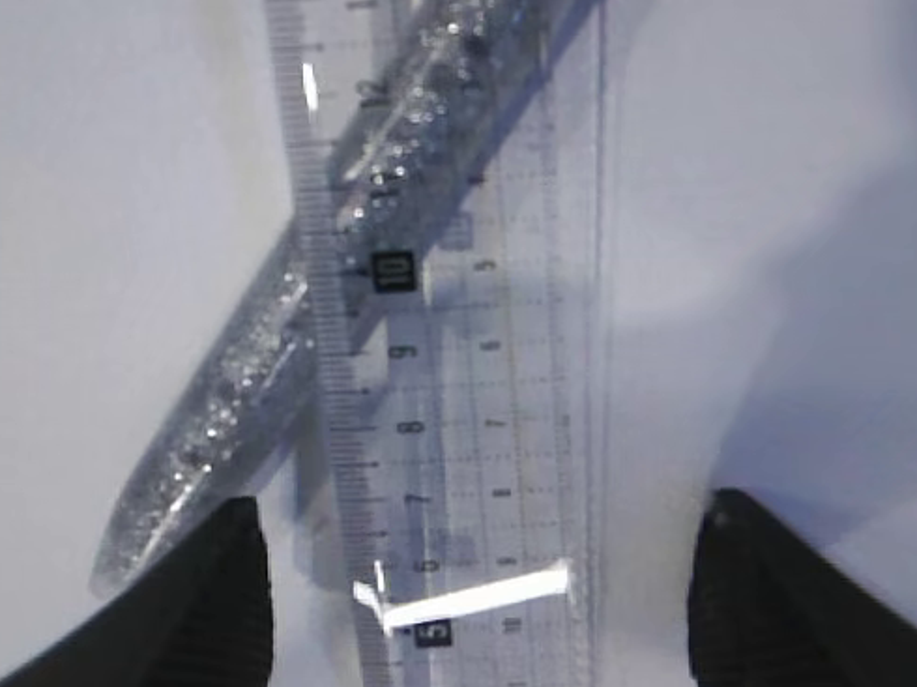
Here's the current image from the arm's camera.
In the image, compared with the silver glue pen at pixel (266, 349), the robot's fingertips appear lower.
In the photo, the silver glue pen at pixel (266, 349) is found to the left of the gripper.
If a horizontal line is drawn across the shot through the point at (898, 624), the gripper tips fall above it.
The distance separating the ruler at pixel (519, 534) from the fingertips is 0.7 centimetres.
